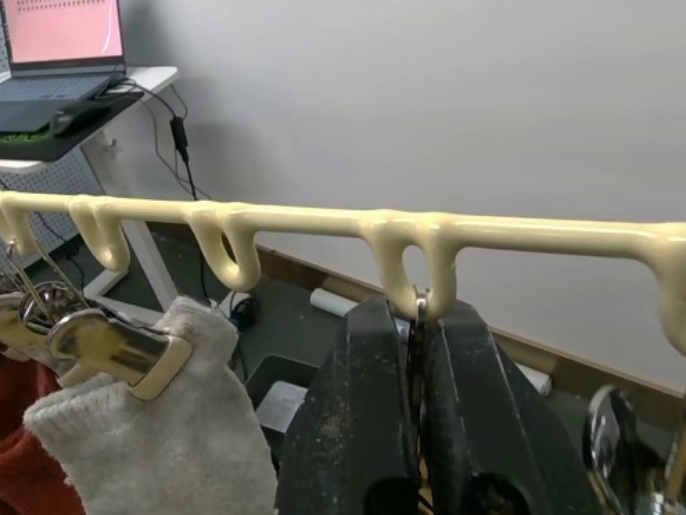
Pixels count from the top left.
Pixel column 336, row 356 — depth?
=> 7.8 cm, roughly.
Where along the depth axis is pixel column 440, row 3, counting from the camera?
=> The camera is 78.5 cm from pixel column 440, row 3.
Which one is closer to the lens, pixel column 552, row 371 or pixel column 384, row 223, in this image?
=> Closer: pixel column 384, row 223
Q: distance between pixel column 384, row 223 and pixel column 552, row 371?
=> Around 107.2 cm, point to point.
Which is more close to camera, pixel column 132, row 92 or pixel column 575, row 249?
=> The nearer one is pixel column 575, row 249.
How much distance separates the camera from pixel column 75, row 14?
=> About 109.1 cm.
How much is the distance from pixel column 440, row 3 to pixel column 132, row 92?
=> Looks like 57.2 cm.
